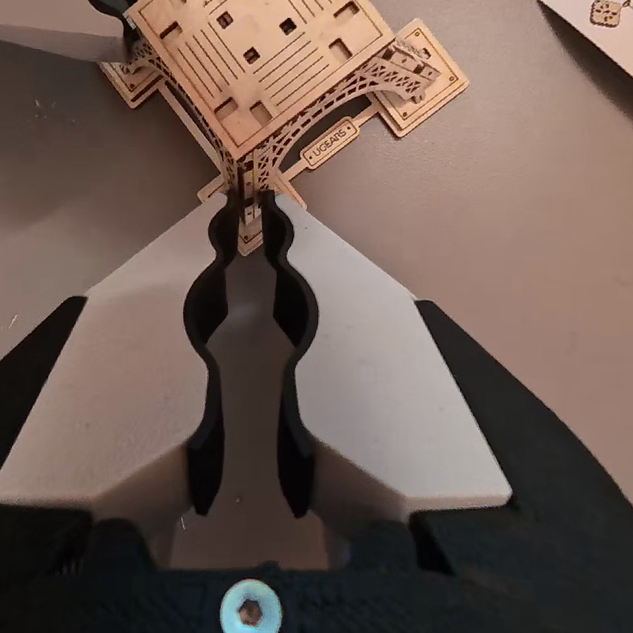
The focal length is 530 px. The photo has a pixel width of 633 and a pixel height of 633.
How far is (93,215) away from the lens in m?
0.16

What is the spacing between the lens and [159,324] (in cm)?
8.7

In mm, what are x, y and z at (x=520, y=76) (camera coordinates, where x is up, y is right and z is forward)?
(72, 58, 155)

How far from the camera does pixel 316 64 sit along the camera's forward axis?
0.393ft

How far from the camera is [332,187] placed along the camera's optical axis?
16.2cm

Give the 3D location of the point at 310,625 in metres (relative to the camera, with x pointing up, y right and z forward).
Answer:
(-0.028, -0.001, 0.054)

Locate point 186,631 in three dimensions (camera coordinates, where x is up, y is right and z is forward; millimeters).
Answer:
(-28, -12, 52)

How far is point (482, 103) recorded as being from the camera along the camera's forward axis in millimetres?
157

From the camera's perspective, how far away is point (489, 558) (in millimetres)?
65

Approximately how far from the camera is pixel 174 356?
8.2 centimetres

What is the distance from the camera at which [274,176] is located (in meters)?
0.16

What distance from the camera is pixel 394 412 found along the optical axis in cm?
7.9
